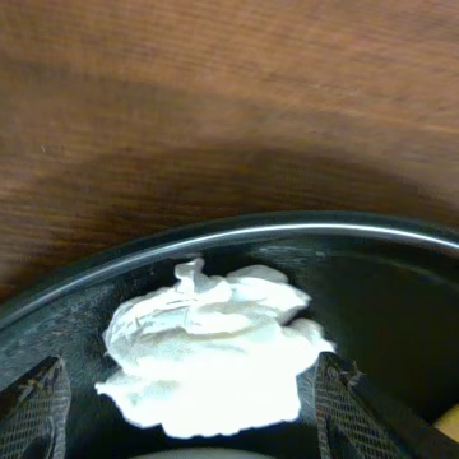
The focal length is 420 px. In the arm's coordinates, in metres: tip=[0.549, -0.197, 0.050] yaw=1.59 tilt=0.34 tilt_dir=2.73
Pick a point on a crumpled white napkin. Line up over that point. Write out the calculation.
Crumpled white napkin: at (213, 351)
Spot straight below the gripper: (177, 328)
Offset right in the picture ~ 0.011 m
Offset up in the picture ~ -0.007 m
Picture right, in the arm's axes = (cos(yaw), sin(yaw)) = (cos(1.59), sin(1.59)) = (-0.019, 1.000)
Picture up, in the arm's axes = (-sin(yaw), cos(yaw)) = (-1.000, -0.019)
Move = offset right * picture right + offset up * picture up = 0.011 * (-0.019, 1.000) + (-0.007) * (-1.000, -0.019) = (0.007, 0.011) m
New position = tip + move = (0.549, -0.197) + (0.007, 0.011) = (0.556, -0.186) m
Distance to move = sqrt(0.007**2 + 0.011**2) = 0.013 m
Lined up before moving (within 0.02 m)? 0.013 < 0.02, so yes
